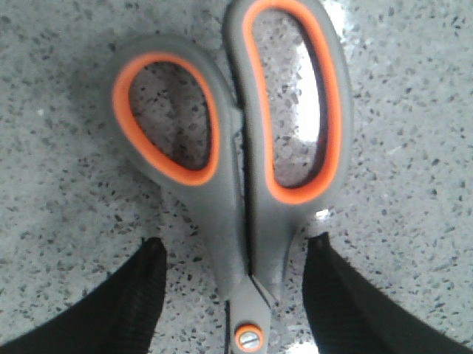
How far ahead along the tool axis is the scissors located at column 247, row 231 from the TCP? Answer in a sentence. The fingertips would draw even with the scissors located at column 247, row 231 after a forward move of 13 mm.
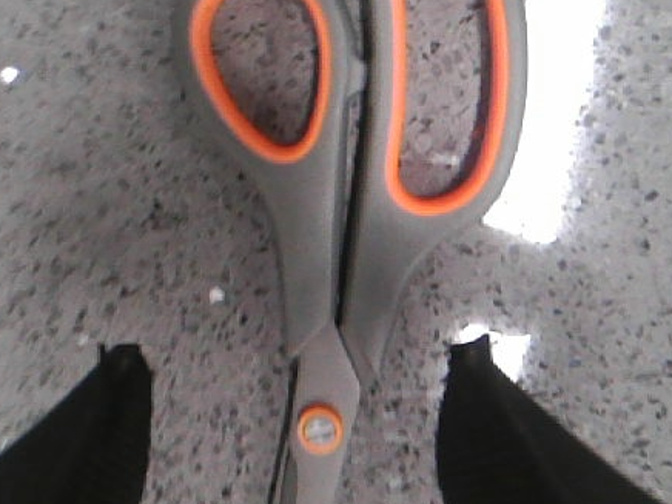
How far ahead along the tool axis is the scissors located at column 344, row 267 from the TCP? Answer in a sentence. The fingertips would draw even with the scissors located at column 344, row 267 after a forward move of 59 mm.
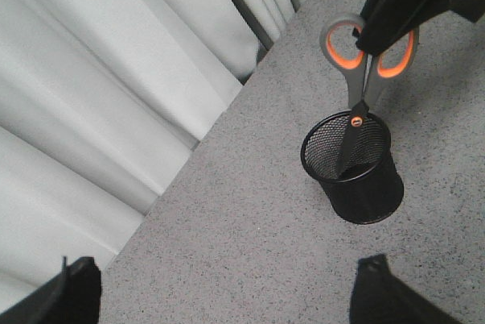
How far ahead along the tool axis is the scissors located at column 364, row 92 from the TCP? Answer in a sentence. The fingertips would draw even with the scissors located at column 364, row 92 after a forward move of 280 mm.
